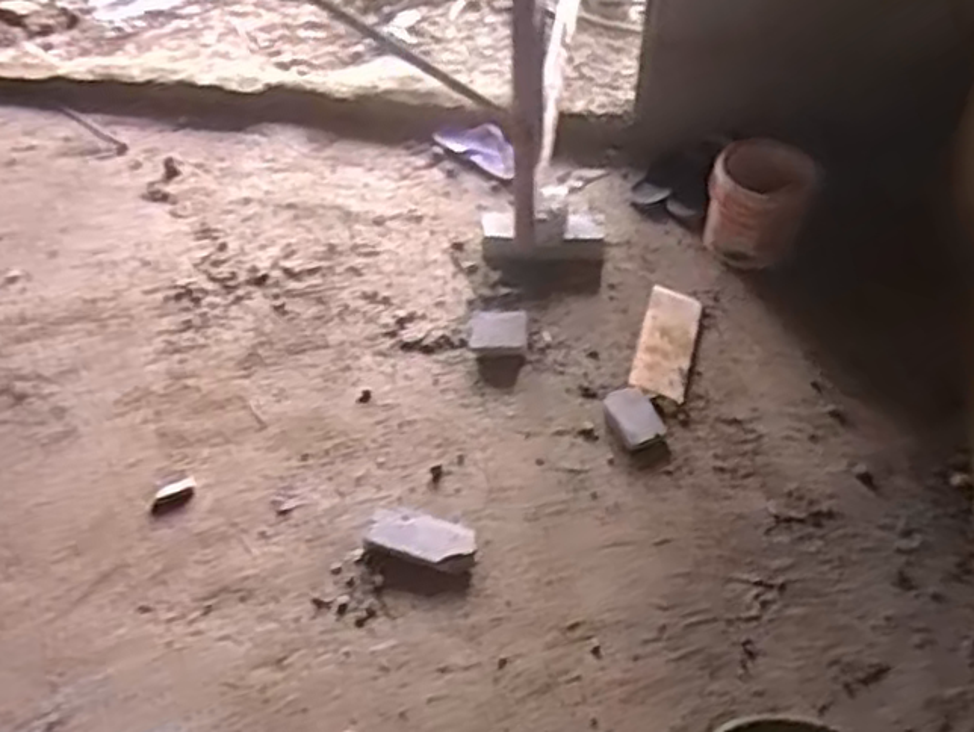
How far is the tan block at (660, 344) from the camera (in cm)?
178.1
